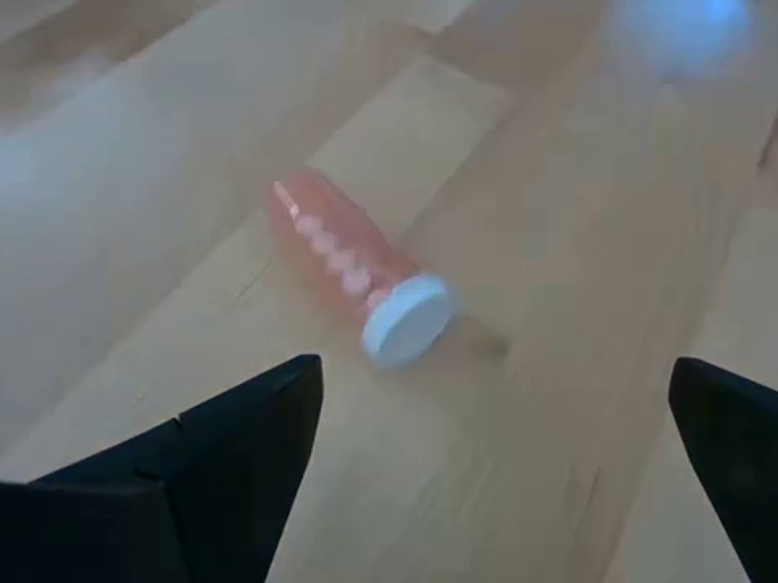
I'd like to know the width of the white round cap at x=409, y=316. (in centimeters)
2.8 centimeters.
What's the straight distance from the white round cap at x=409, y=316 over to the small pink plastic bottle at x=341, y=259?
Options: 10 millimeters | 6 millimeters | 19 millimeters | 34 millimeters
34 millimeters
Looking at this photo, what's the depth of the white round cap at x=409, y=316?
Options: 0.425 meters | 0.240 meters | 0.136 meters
0.136 meters
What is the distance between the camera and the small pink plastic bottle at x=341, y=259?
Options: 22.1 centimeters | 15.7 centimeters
15.7 centimeters
